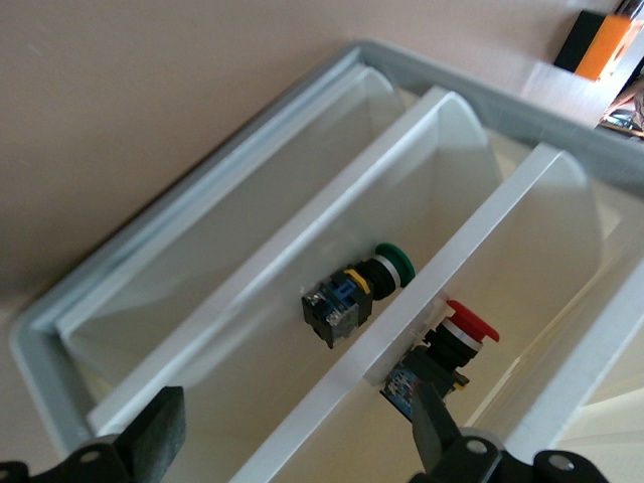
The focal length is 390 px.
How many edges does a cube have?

A cube has 12 edges.

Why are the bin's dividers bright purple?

The dividers aren't purple; they are white.

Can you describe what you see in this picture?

I see a grey-rimmed bin split by white dividers, with a green-capped push button in one compartment and a red-capped one in another, and black gripper fingers at the bottom edge.

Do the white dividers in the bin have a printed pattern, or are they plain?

The white dividers are plain, with no printed pattern on them.

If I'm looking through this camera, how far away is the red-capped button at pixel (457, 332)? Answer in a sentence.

The distance from the camera to the red-capped button at pixel (457, 332) comes out to 22.6 cm.

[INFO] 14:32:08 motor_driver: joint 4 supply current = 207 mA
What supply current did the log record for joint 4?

The log recorded a supply current of 207 mA for joint 4.

